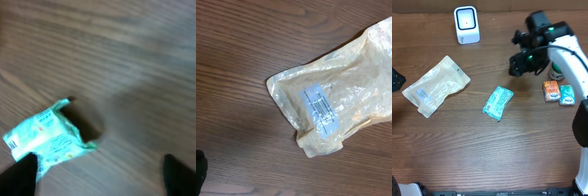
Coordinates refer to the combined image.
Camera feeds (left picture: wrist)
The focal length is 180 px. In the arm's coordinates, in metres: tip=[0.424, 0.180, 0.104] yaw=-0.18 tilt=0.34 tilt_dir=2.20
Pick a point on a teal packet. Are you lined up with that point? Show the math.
Teal packet: pixel (43, 133)
Where the gripper would land: (129, 110)
Gap right in the image ≈ -0.088 m
Gap up in the image ≈ -0.024 m
Image right, in the arm's axes = (cos(yaw), sin(yaw)) = (cos(-0.18), sin(-0.18)) = (0.984, -0.179)
Image up, in the arm's axes = (-sin(yaw), cos(yaw)) = (0.179, 0.984)
Move = gap right × image right + gap up × image up = -0.088 × (0.984, -0.179) + (-0.024) × (0.179, 0.984) = (-0.091, -0.008) m
New position = tip + move = (0.424, 0.180) + (-0.091, -0.008) = (0.333, 0.172) m
Distance to move = √((-0.091)² + (-0.008)²) = 0.091 m
Lined up (within 0.02 m)? 0.091 ≥ 0.02, so no
